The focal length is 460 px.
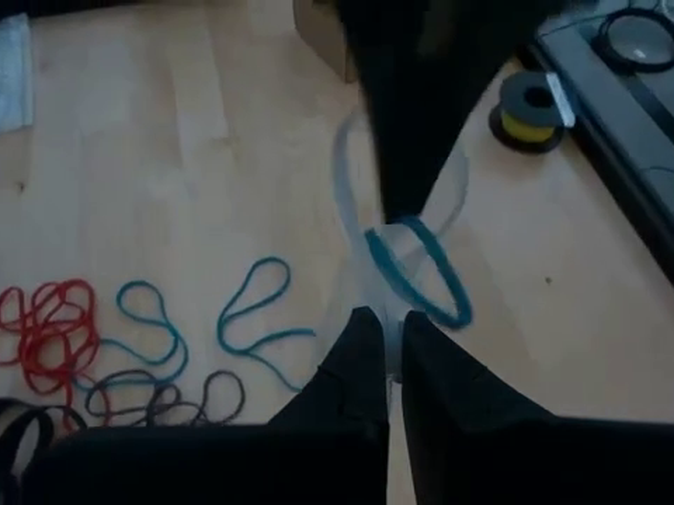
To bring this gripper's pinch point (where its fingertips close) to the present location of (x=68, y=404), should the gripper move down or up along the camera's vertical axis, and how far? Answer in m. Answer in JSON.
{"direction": "down", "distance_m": 0.077}

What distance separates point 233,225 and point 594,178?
305 millimetres

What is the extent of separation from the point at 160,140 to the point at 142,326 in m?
0.18

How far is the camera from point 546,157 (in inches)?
15.68

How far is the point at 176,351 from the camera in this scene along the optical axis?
0.31 metres

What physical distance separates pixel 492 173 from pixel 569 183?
2.57 inches

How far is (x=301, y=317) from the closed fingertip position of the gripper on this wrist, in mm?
220

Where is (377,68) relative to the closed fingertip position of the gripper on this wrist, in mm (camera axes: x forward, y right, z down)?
(7, -1, -66)

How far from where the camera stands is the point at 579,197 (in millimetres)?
377

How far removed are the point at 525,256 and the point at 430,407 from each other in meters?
0.31

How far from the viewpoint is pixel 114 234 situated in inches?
14.09

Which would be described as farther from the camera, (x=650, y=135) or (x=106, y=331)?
(x=650, y=135)

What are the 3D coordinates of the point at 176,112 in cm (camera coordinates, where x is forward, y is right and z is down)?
(42.4, -15.0, -13.0)

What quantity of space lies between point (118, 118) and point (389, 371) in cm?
42.2

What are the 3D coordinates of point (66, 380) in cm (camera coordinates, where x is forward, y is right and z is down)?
(29.5, -17.6, 8.4)

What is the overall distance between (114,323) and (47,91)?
266 millimetres

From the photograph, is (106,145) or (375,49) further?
(106,145)

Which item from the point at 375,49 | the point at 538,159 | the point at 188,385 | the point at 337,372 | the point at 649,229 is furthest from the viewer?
the point at 538,159

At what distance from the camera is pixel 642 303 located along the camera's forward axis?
32.9cm

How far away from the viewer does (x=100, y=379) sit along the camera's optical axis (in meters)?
0.30

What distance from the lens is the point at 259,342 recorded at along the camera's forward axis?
0.31 m

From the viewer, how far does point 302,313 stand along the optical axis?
0.33 m

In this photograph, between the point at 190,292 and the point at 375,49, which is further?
the point at 190,292

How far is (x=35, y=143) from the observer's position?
405mm

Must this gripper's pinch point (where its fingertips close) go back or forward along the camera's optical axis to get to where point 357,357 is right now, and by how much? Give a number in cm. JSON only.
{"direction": "back", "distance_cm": 3.2}

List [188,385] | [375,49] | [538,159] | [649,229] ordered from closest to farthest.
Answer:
[375,49] → [188,385] → [649,229] → [538,159]

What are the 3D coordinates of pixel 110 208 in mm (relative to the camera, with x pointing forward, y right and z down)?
(370, -184, -36)
